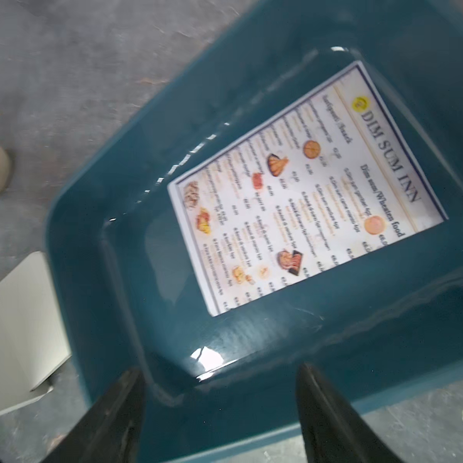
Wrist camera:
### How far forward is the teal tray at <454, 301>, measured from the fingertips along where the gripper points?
about 8.0 cm

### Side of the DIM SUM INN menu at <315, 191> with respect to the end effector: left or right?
right

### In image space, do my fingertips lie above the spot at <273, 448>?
yes

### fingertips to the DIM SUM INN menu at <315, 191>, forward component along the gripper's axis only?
about 15.2 cm

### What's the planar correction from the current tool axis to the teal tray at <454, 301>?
right: 16.4 cm, down: 3.4 cm

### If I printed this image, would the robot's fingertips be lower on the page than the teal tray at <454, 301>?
yes

